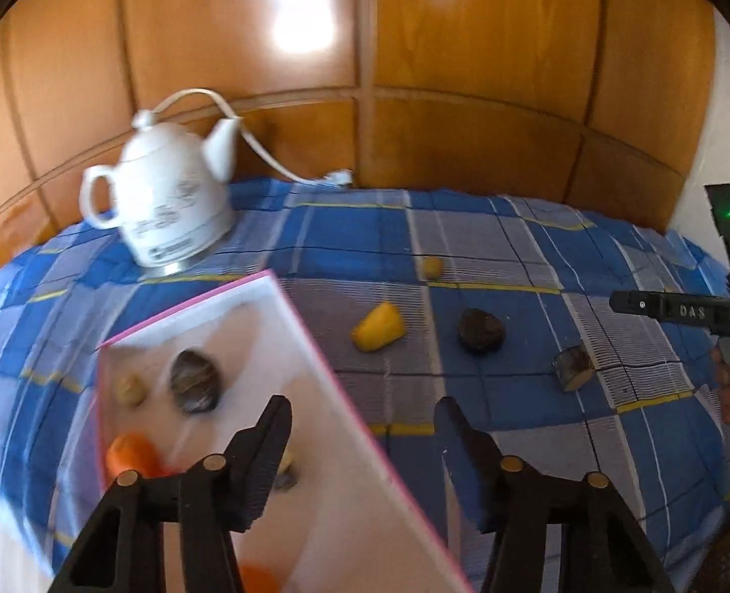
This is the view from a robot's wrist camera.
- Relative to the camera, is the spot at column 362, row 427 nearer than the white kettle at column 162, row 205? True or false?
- True.
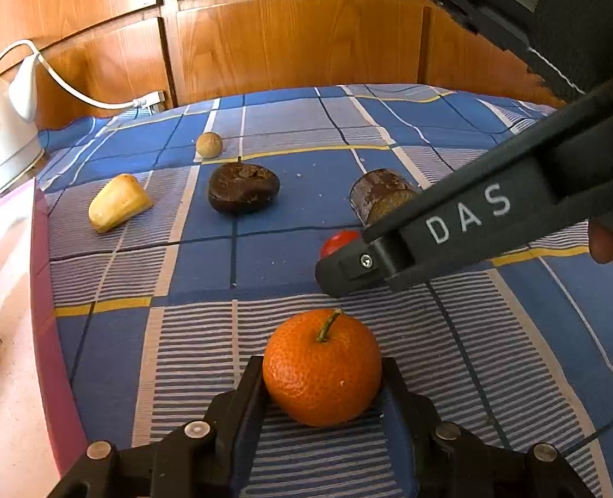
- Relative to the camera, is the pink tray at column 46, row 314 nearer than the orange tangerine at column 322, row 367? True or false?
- False.
